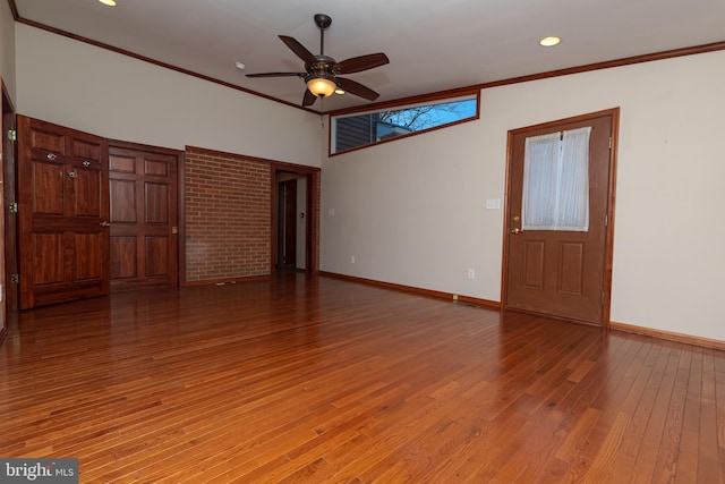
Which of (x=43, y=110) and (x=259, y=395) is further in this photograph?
(x=43, y=110)

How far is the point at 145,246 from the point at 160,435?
4.10 m

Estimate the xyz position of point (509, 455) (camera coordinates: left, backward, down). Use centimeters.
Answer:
(-64, -156, 93)

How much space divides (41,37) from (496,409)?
574 cm

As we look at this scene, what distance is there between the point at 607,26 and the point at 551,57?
0.66 metres

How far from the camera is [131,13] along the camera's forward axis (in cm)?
354

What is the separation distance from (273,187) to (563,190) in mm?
4491

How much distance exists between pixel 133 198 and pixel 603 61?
19.4ft

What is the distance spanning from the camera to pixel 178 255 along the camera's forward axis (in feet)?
17.4

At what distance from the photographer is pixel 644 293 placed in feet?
11.5

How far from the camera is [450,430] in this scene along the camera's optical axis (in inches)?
68.6

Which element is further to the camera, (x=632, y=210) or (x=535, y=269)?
(x=535, y=269)

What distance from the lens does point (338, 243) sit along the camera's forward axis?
22.0 feet

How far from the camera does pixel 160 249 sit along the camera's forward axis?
516 centimetres

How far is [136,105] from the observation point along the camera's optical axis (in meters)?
4.76

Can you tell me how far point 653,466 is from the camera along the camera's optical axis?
151 centimetres

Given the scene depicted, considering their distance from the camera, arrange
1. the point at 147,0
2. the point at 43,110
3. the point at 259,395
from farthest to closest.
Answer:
the point at 43,110, the point at 147,0, the point at 259,395

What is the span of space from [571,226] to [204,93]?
526 cm

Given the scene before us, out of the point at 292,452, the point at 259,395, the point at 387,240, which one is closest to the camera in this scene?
the point at 292,452

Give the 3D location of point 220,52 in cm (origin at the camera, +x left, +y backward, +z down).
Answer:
(173, -435, -230)

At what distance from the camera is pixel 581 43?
3.44m

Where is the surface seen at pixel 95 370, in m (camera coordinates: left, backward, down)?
(1.73, -2.31, 0.83)

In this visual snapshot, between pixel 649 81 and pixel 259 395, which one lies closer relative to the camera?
pixel 259 395
